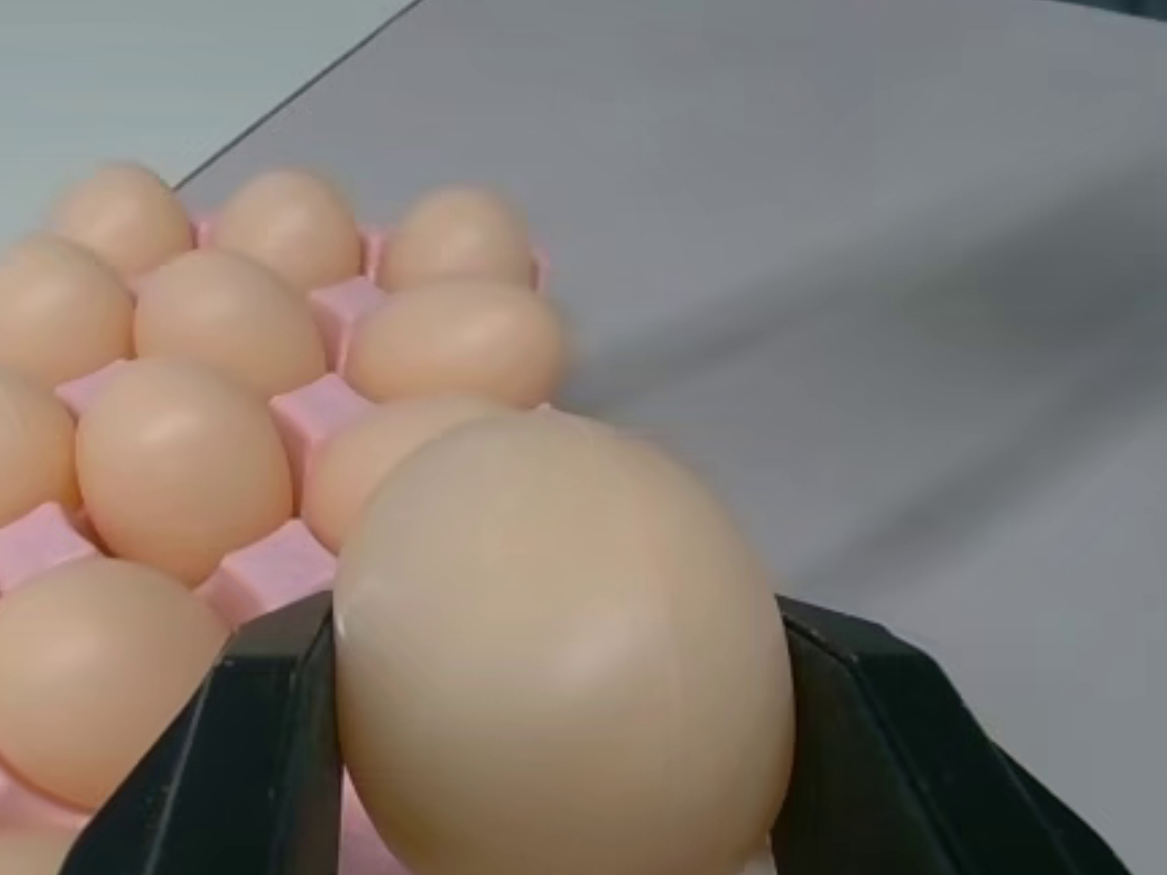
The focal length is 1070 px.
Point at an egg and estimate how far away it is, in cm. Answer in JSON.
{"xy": [564, 665], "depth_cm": 8.0}
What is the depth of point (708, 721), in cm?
8.0
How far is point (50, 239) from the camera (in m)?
0.23
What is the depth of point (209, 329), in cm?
21.6
